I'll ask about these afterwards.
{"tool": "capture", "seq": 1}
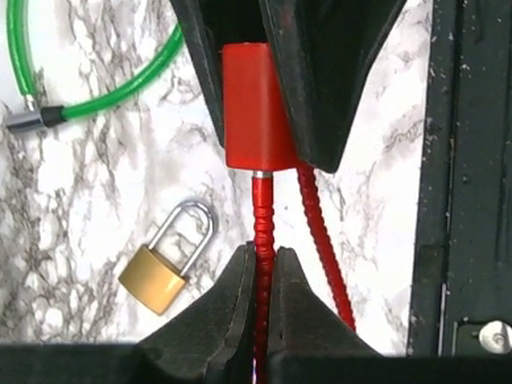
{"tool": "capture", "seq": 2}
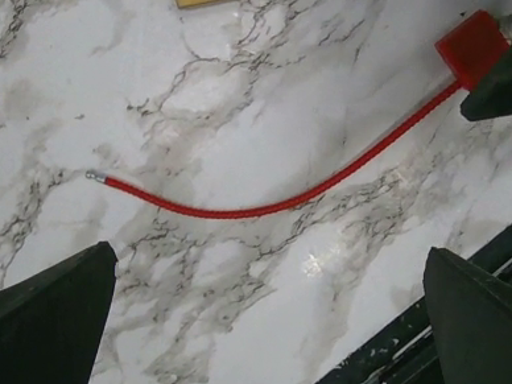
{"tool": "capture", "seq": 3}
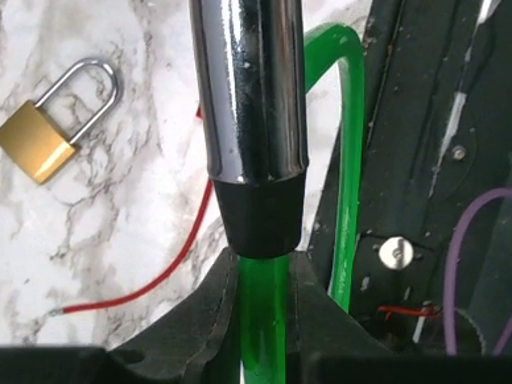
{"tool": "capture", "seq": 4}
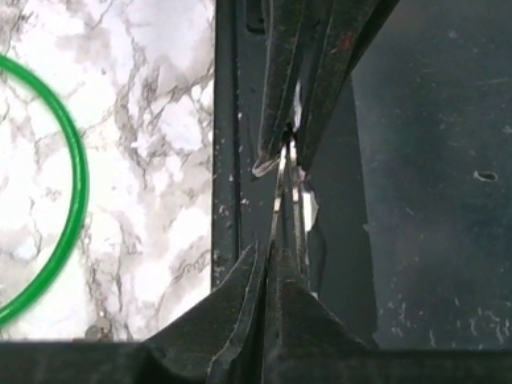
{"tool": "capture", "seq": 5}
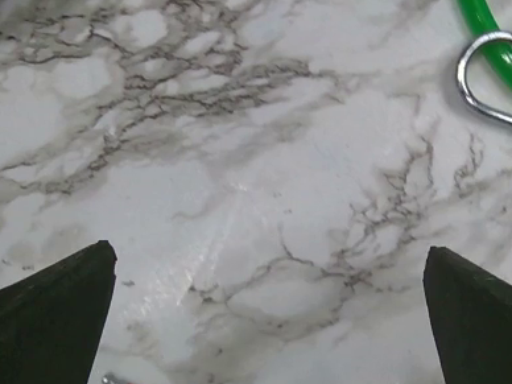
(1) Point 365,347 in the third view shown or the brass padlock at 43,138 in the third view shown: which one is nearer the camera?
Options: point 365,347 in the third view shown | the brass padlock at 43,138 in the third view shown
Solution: point 365,347 in the third view shown
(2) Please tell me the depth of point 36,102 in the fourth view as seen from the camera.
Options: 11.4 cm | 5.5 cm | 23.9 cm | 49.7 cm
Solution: 49.7 cm
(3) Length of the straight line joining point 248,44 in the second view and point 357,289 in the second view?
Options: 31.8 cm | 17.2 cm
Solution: 17.2 cm
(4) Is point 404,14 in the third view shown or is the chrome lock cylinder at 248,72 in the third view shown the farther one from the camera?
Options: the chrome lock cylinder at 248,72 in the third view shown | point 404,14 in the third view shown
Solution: point 404,14 in the third view shown
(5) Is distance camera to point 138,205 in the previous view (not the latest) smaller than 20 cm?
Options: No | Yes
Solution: No
